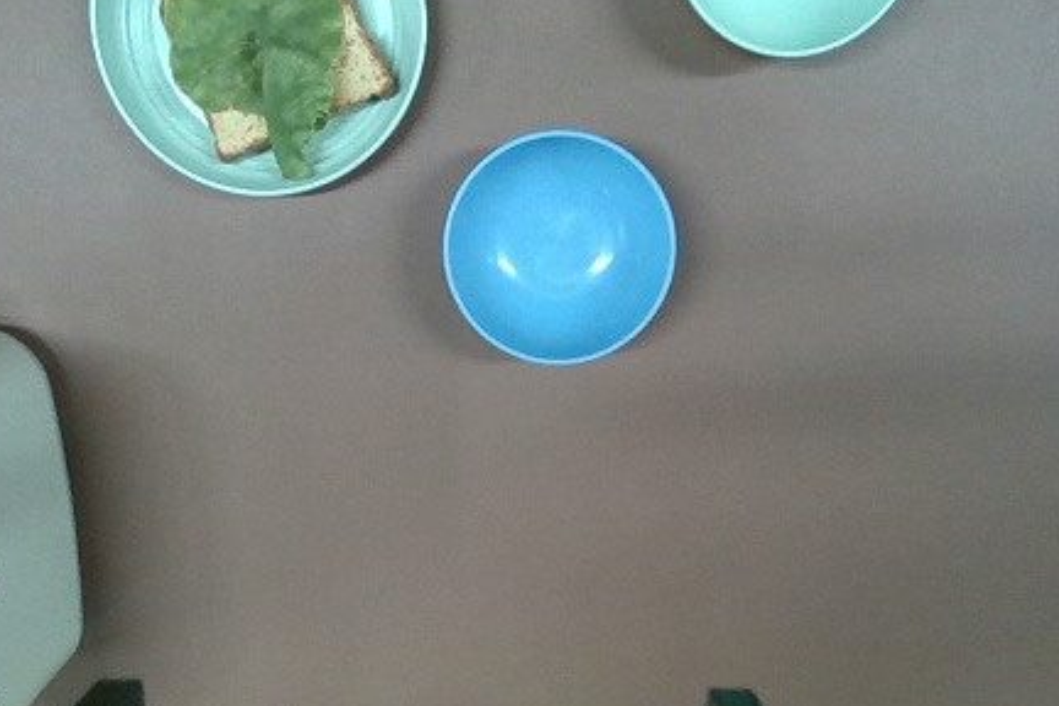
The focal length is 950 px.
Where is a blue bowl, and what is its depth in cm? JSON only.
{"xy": [562, 246], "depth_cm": 59.0}
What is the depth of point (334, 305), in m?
0.62
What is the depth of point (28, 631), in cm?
57.4
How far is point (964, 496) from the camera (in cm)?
63.6
